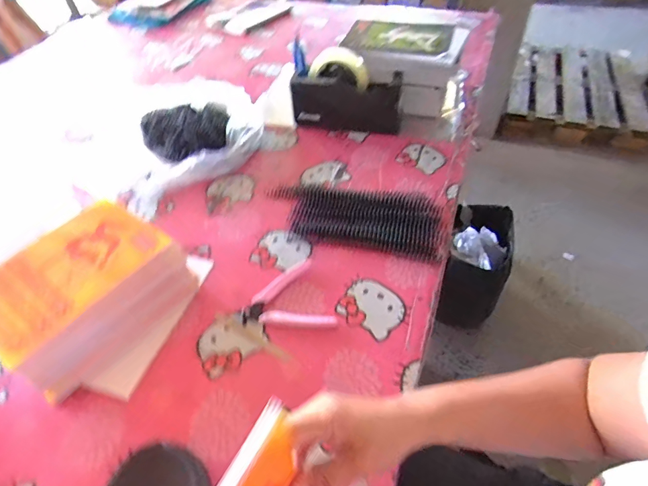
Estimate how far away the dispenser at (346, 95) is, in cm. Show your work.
Edge pixels: (290, 90), (400, 90)
Actual size across the line of sight ≈ 20.0 cm
Size in the image = 400 - 290 = 110 px
Focal length ≈ 390 px
Distance = focal length · actual size / size in the image = 390 · 20.0 / 110 = 70.9 cm
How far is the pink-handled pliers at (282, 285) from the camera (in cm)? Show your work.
Edge pixels: (240, 318), (337, 319)
Actual size across the line of sight ≈ 12.1 cm
Size in the image = √((337 - 240)² + (319 - 318)²) = 97 px
Distance = focal length · actual size / size in the image = 390 · 12.1 / 97 = 48.6 cm
